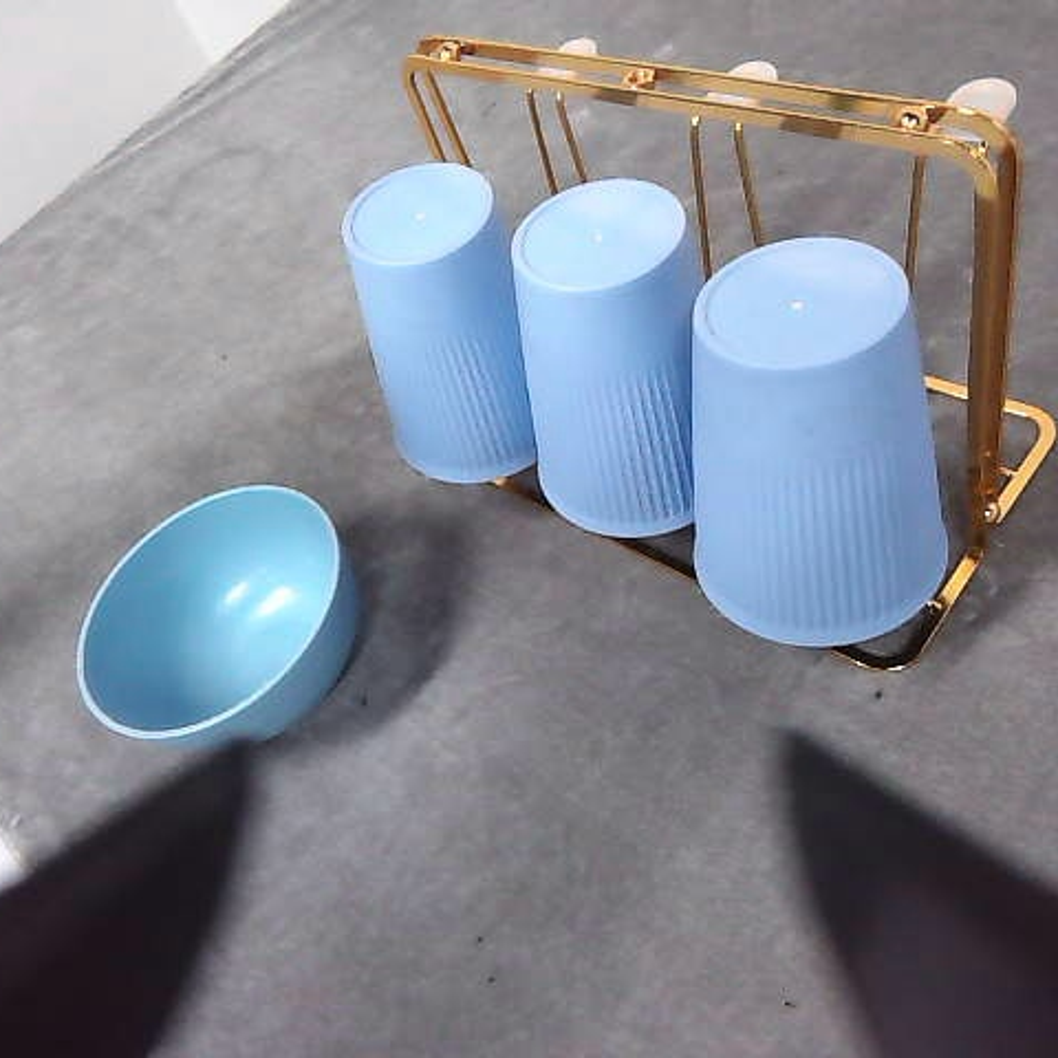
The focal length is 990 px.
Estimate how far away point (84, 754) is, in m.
0.461
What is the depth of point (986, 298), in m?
0.278
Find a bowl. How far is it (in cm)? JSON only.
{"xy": [219, 629], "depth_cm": 45.7}
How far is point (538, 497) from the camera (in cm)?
45.7
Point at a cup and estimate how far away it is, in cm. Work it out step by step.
Pixel: (424, 232)
Edges: (409, 169), (483, 479)
Size in pixels = √((483 − 409)² + (479 − 169)²) = 319 px
Real size ≈ 12.3 cm
Distance from the camera = focal length × real size ÷ size in pixels = 990 × 12.3 ÷ 319 = 38.2 cm
